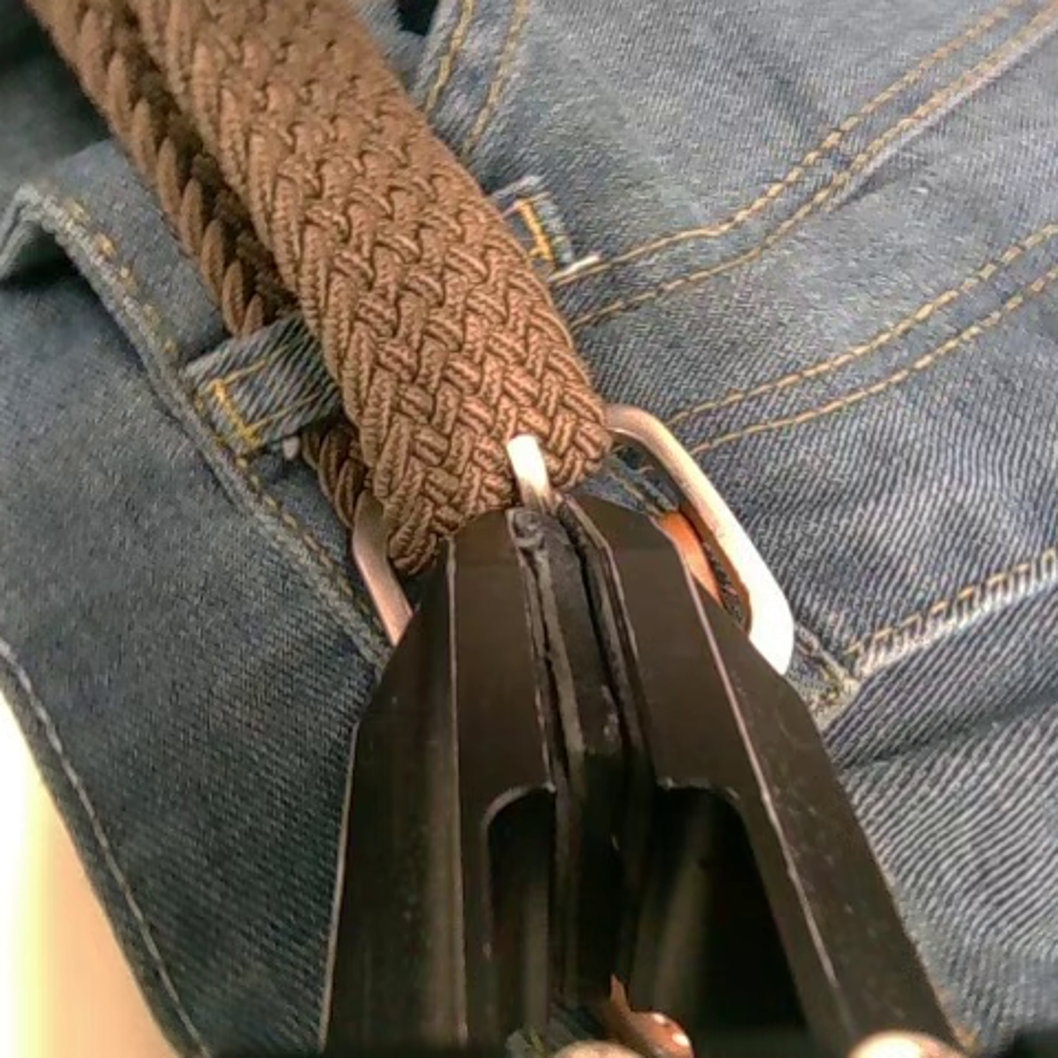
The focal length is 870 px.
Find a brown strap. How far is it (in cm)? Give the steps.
Position in the image: (261, 111)
Edges: (218, 294), (449, 152)
Apparent size = sqrt((449 - 218)**2 + (294 - 152)**2) = 271 px
Actual size ~ 3.3 cm
Distance from the camera = focal length * actual size / apparent size = 870 * 3.3 / 271 = 10.6 cm
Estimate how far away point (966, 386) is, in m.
0.122
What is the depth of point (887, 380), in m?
0.122
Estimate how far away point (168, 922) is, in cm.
9.6
